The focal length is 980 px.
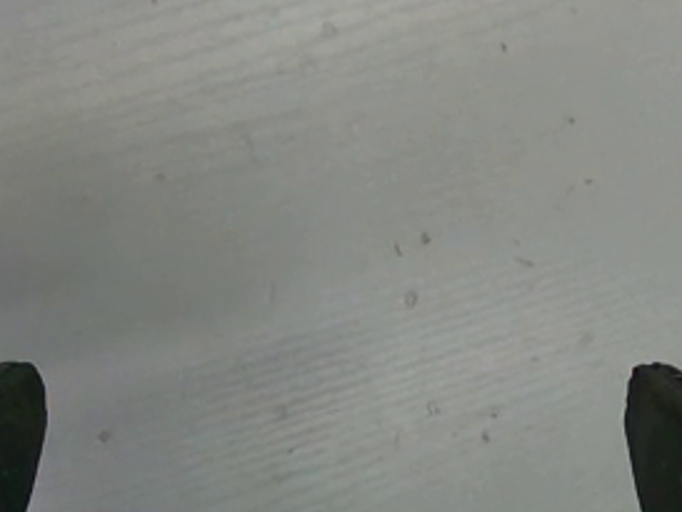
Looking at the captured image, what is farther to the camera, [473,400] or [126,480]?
[473,400]

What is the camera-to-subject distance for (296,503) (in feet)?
0.829

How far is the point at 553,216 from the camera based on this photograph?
26.5 cm

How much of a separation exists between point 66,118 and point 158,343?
0.188 ft

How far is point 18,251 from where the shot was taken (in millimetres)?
228

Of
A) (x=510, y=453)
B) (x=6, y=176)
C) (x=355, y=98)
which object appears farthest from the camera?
(x=510, y=453)

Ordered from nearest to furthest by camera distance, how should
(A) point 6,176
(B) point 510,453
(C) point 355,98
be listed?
(A) point 6,176 < (C) point 355,98 < (B) point 510,453

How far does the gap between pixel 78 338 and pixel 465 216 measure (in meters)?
0.103

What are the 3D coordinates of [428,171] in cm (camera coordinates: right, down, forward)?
(2.3, -2.2, 25.4)

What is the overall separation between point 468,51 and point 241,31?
0.059 meters

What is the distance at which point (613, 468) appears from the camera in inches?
10.96

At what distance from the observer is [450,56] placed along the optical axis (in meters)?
0.252

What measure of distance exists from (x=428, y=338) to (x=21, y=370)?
0.435ft

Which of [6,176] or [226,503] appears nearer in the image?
[6,176]

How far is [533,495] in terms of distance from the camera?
0.892ft

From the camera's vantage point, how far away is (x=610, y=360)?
27.5cm

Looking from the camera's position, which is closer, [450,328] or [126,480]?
[126,480]

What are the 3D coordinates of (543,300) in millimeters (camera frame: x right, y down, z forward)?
(56, 12, 267)

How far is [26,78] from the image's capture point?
0.737 feet

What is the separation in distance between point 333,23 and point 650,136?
96 millimetres

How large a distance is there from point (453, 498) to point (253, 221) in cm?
9.4

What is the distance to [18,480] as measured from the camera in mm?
142

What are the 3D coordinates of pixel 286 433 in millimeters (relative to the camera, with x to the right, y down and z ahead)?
(-14, 46, 250)
